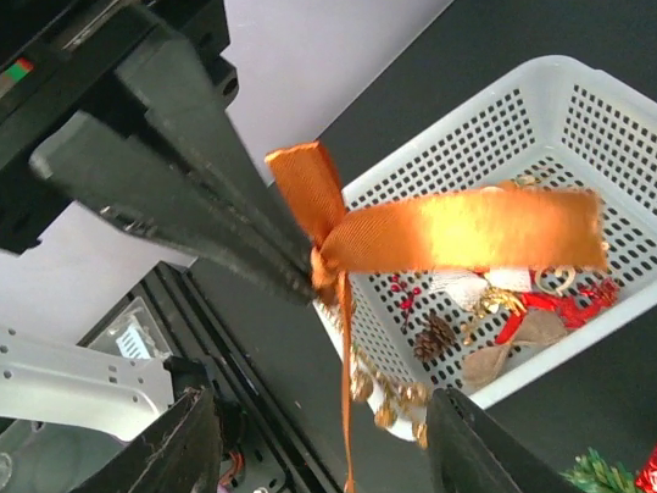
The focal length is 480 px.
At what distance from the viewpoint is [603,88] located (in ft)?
1.49

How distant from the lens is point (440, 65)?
70.6 cm

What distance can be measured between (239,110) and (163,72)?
61.0 centimetres

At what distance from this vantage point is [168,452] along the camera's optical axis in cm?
6.6

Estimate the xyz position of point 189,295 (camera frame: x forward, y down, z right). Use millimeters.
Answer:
(701, 73, -207)

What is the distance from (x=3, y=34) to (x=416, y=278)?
489 mm

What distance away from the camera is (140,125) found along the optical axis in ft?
0.43

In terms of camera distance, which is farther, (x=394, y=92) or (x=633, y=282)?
(x=394, y=92)

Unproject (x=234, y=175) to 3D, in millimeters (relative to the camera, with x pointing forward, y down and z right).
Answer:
(124, -19, -25)

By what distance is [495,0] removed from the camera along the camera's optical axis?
72.2cm

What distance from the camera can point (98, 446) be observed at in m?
0.64

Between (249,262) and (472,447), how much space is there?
0.252 ft

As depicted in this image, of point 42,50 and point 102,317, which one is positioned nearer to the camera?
point 42,50

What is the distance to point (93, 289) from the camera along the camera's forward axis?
716 millimetres

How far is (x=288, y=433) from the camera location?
0.54m

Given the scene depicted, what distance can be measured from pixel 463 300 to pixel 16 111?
44.7cm

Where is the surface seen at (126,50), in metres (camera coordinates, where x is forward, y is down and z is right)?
(0.117, -0.049, -0.051)

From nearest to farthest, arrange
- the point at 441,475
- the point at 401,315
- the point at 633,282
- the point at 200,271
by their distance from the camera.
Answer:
the point at 441,475
the point at 633,282
the point at 401,315
the point at 200,271

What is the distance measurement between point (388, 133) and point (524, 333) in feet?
1.14

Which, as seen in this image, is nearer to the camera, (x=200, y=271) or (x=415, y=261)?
(x=415, y=261)

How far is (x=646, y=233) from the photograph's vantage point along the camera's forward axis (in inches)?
18.57

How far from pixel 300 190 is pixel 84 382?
1.132 feet

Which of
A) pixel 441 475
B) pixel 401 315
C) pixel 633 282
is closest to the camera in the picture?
pixel 441 475
